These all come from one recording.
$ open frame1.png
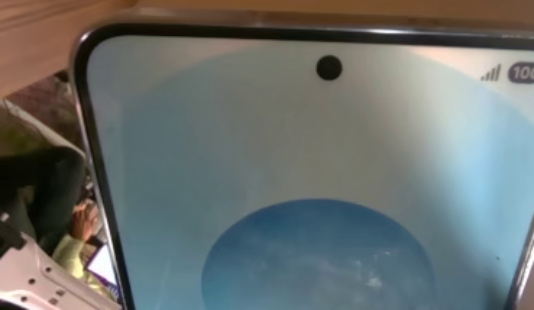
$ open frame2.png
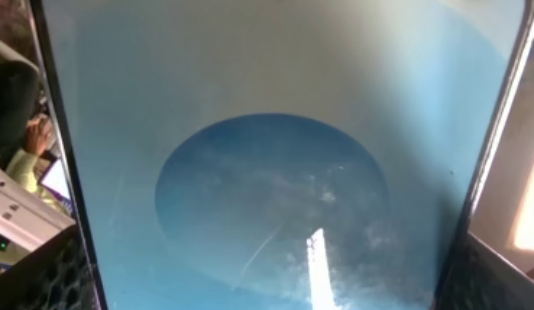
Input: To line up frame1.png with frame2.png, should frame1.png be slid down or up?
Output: Up
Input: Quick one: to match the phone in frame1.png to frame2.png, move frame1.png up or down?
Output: Up
